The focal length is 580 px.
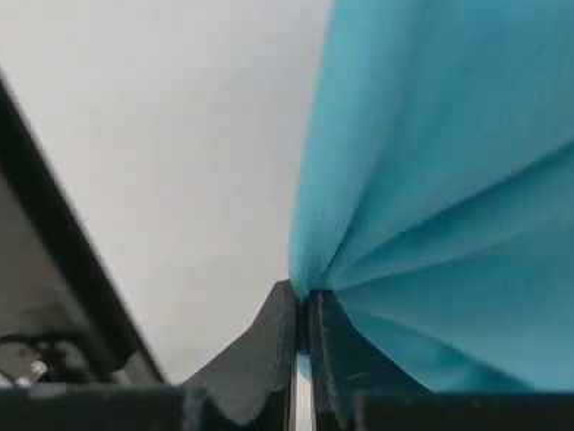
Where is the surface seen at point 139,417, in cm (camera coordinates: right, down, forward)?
(-0.9, 1.3, 3.6)

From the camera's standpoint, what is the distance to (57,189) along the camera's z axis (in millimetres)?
319

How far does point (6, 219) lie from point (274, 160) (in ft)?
0.564

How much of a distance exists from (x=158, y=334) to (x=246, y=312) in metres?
0.066

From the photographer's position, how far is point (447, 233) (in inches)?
8.29

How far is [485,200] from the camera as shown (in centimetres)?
21.3

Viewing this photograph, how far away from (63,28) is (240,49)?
0.084 metres

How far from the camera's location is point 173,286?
12.53 inches

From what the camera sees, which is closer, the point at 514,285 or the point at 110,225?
the point at 514,285

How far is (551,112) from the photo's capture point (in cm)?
20.1

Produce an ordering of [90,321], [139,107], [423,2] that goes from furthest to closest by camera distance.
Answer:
[90,321]
[139,107]
[423,2]

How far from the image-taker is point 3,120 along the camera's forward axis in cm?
30.4

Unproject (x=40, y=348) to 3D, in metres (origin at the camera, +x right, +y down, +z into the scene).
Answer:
(-0.160, 0.086, 0.372)

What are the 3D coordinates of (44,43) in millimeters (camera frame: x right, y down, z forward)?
(-111, -78, 269)

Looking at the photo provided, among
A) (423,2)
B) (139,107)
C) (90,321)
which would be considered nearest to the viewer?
(423,2)

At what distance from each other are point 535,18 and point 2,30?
22.9 centimetres

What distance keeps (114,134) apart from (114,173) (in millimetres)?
22

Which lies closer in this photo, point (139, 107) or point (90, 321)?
point (139, 107)

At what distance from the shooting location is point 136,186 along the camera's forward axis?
0.960 feet

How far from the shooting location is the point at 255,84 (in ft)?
0.803

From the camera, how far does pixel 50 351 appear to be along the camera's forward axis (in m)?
0.370

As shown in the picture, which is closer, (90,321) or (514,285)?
(514,285)
